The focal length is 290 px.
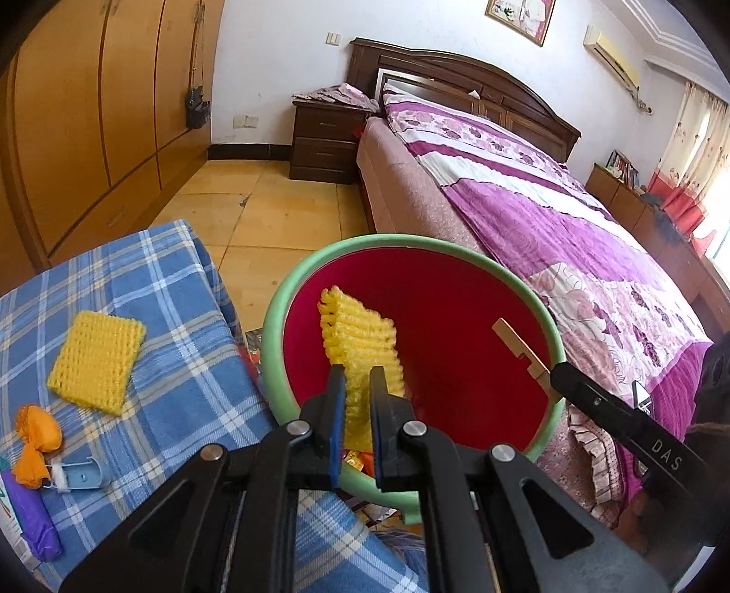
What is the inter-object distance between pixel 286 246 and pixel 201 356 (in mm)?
1064

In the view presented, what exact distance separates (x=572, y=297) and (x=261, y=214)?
4.385 feet

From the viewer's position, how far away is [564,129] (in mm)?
1739

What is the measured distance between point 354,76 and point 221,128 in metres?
0.986

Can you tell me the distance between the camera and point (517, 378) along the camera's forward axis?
0.792ft

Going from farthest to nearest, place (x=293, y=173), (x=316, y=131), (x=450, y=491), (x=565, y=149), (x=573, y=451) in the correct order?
(x=565, y=149) → (x=293, y=173) → (x=316, y=131) → (x=573, y=451) → (x=450, y=491)

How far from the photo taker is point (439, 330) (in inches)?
13.08

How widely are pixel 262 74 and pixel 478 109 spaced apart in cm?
150.4

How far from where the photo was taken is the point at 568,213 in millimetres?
920

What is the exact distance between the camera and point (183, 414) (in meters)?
0.145

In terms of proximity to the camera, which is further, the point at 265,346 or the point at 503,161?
the point at 503,161

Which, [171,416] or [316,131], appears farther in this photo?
[316,131]

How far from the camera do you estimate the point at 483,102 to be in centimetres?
157.1

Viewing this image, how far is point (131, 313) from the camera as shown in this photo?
183mm

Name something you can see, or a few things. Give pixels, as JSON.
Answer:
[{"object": "yellow foam net", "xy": [359, 339]}, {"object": "orange crumpled wrapper", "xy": [35, 441]}, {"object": "purple packet", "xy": [33, 522]}]

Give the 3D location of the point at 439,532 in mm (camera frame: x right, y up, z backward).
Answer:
(15, -48, -41)

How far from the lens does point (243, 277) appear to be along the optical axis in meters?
1.010

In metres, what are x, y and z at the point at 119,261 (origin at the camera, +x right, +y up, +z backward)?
(-0.264, 0.039, -0.219)
